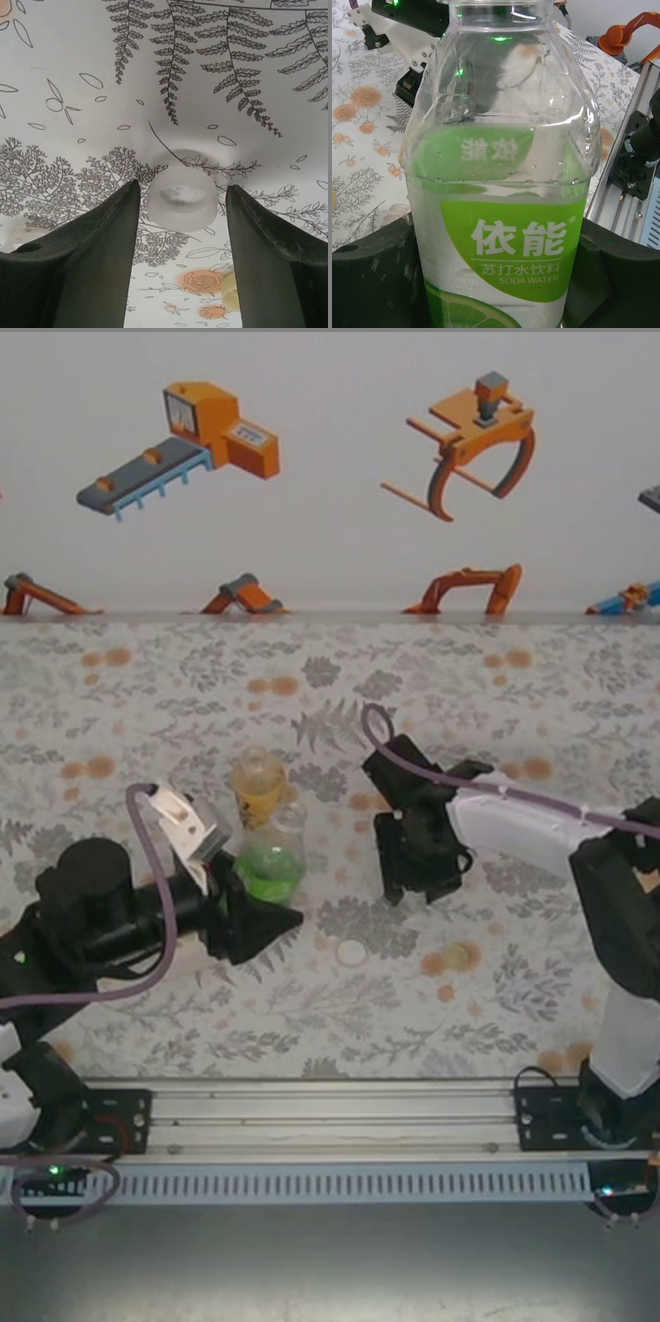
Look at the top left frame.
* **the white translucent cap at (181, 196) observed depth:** 15.6 centimetres
